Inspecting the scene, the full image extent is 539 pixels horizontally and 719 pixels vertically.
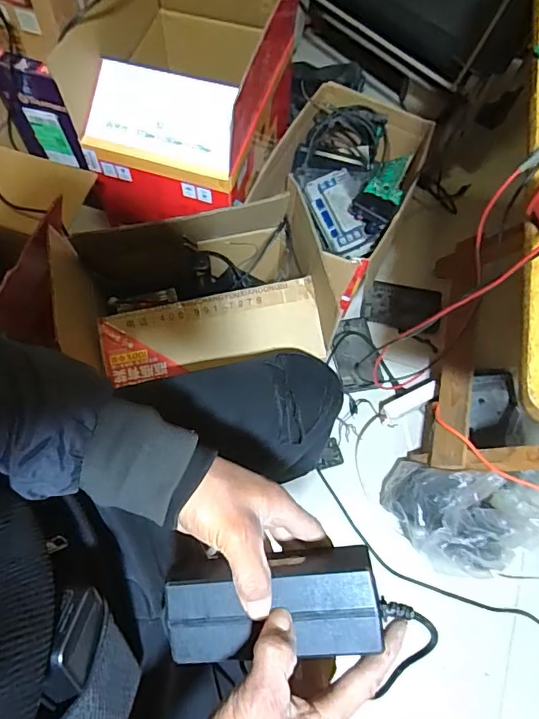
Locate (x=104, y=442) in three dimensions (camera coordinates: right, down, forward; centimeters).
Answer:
(-11.3, 5.7, 32.5)

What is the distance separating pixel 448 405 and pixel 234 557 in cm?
64.7

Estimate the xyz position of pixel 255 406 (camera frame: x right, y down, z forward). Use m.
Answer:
(-0.017, 0.055, 0.553)

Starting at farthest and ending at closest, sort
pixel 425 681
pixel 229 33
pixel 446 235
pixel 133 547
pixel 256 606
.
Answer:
1. pixel 446 235
2. pixel 229 33
3. pixel 425 681
4. pixel 133 547
5. pixel 256 606

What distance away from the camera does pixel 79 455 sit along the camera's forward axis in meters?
0.32

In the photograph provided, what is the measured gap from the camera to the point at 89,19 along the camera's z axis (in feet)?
2.62

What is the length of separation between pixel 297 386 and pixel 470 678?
0.60 m

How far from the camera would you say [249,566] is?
319mm

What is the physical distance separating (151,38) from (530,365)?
1020 millimetres

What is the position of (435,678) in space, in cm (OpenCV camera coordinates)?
(26.7, 52.1, 79.6)

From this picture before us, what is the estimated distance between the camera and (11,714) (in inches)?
9.23

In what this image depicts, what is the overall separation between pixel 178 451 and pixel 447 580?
2.281 feet

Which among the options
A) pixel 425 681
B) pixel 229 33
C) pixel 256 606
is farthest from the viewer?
pixel 229 33

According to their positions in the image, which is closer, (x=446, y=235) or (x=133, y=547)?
(x=133, y=547)

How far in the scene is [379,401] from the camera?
0.96 m

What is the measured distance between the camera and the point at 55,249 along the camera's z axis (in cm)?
64.1

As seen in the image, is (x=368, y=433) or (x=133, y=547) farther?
(x=368, y=433)

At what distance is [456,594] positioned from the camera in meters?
0.83

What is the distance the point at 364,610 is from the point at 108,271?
0.62m

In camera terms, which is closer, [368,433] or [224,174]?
[224,174]

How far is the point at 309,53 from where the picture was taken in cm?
140.9

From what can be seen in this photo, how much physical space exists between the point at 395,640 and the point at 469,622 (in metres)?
0.59

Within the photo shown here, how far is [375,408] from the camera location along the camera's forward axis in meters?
0.96
